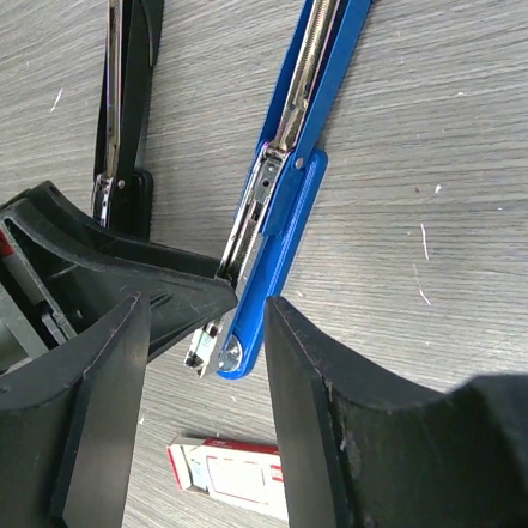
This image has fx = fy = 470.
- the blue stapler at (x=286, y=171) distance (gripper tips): 0.104 m
